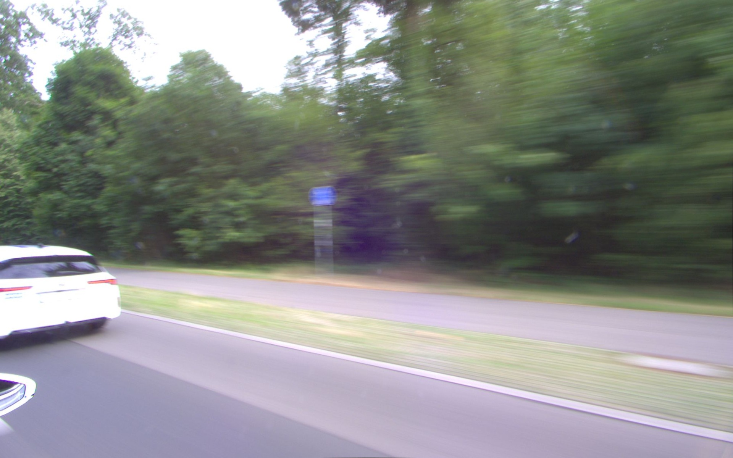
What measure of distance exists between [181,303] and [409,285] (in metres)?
6.11

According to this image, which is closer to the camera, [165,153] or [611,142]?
[611,142]

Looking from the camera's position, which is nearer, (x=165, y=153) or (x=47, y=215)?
(x=165, y=153)

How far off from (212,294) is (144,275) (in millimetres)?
6915

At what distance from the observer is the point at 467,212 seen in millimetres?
10366

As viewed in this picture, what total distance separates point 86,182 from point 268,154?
12.4 metres

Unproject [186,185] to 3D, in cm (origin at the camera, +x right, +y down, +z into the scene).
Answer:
(-866, -232, 1796)

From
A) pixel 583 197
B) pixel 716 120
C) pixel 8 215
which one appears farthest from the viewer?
pixel 8 215

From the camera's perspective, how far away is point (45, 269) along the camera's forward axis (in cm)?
506

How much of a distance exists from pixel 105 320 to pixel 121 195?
765 inches

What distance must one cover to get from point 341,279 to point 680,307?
8856mm

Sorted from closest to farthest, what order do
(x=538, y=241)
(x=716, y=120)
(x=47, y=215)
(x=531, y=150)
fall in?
(x=716, y=120) < (x=531, y=150) < (x=538, y=241) < (x=47, y=215)

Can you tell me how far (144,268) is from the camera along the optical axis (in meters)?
18.0

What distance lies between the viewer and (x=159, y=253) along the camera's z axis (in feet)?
68.8

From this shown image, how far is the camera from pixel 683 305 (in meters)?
7.70

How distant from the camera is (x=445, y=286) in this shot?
35.9 feet

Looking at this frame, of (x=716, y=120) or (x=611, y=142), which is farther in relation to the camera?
(x=611, y=142)

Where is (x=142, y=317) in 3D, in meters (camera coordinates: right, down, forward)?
(-4.55, 1.59, 7.60)

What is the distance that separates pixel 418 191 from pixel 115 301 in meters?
8.72

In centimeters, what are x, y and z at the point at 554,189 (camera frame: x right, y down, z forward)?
(492, -119, 986)

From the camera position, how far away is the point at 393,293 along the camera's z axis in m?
10.0

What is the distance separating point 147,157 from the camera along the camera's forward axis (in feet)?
68.1

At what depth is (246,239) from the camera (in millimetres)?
16000
